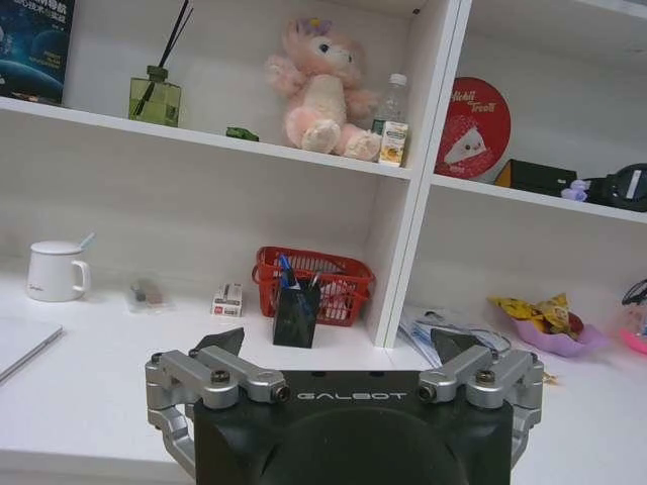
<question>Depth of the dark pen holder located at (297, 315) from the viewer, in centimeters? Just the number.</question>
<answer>65.0</answer>
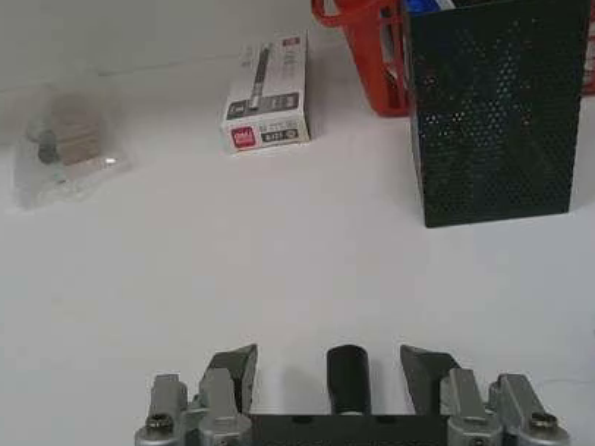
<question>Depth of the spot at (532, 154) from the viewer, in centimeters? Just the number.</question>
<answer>25.1</answer>
